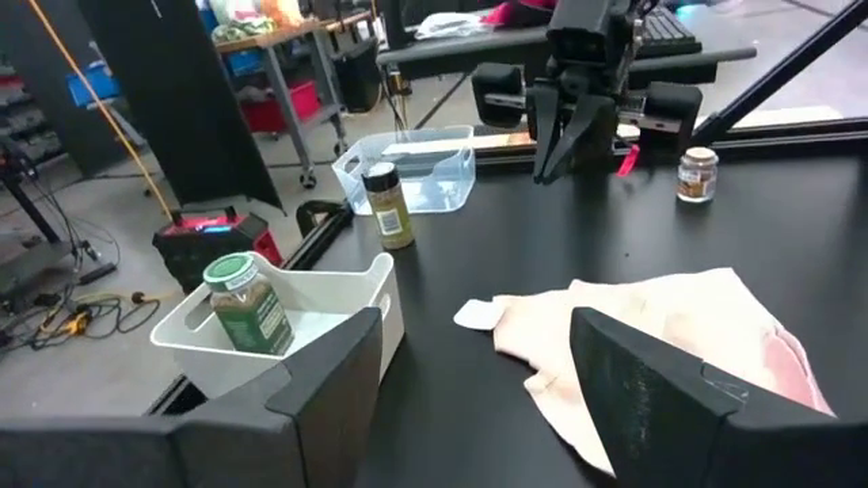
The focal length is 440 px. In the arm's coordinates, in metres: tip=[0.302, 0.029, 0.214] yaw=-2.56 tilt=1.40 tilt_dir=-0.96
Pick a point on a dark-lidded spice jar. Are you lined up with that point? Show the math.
Dark-lidded spice jar: at (381, 180)
Where the gripper would land, going straight down: below the picture
Error right in the picture ≈ -0.099 m
Error up in the picture ≈ 0.411 m
Picture right, in the arm's axes = (cos(yaw), sin(yaw)) = (cos(-2.56), sin(-2.56)) = (-0.836, -0.549)
Picture up, in the arm's axes = (-sin(yaw), cos(yaw)) = (0.549, -0.836)
Move = error right × picture right + error up × picture up = -0.099 × (-0.836, -0.549) + 0.411 × (0.549, -0.836) = (0.308, -0.289) m
Goal = tip + move = (0.302, 0.029) + (0.308, -0.289) = (0.610, -0.260) m
Distance to move = √(0.308² + (-0.289)²) = 0.422 m
Lined up (within 0.02 m)? 0.422 ≥ 0.02, so no
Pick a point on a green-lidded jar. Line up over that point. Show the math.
Green-lidded jar: at (246, 304)
Where the gripper would land, going straight down: below the picture
Error right in the picture ≈ -0.208 m
Error up in the picture ≈ 0.228 m
Picture right, in the arm's axes = (cos(yaw), sin(yaw)) = (cos(-2.56), sin(-2.56)) = (-0.836, -0.549)
Picture up, in the arm's axes = (-sin(yaw), cos(yaw)) = (0.549, -0.836)
Move = error right × picture right + error up × picture up = -0.208 × (-0.836, -0.549) + 0.228 × (0.549, -0.836) = (0.299, -0.076) m
Goal = tip + move = (0.302, 0.029) + (0.299, -0.076) = (0.601, -0.047) m
Distance to move = √(0.299² + (-0.076)²) = 0.309 m
Lined up to begin with (within 0.02 m)? 0.309 ≥ 0.02, so no
